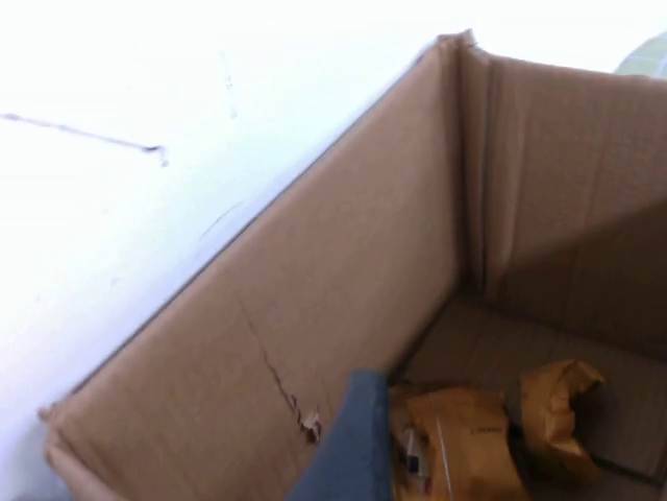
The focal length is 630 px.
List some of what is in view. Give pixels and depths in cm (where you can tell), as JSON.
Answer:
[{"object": "box floor", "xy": [584, 346], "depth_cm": 47.3}, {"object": "orange snack pack", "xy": [459, 454]}]

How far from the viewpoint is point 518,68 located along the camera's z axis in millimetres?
369

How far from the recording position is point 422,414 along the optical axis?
411 mm

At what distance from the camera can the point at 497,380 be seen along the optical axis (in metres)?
0.465

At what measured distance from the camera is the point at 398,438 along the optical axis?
40.9 cm

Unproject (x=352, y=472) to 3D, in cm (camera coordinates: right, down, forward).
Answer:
(0.3, 2.6, 7.8)

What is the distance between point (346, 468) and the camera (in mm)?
79

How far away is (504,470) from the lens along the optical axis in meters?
0.380

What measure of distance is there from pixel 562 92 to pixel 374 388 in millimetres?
311

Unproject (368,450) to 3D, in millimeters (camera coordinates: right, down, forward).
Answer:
(5, 25, 83)

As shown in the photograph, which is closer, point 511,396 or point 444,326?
point 511,396

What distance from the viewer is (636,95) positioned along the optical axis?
339 millimetres

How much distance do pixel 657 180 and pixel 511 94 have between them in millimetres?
96

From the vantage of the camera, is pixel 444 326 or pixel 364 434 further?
pixel 444 326

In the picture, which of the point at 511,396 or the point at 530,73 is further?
the point at 511,396

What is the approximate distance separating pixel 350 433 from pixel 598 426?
1.264 ft

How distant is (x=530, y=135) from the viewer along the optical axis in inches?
15.38

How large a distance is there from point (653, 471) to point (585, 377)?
6.8 centimetres
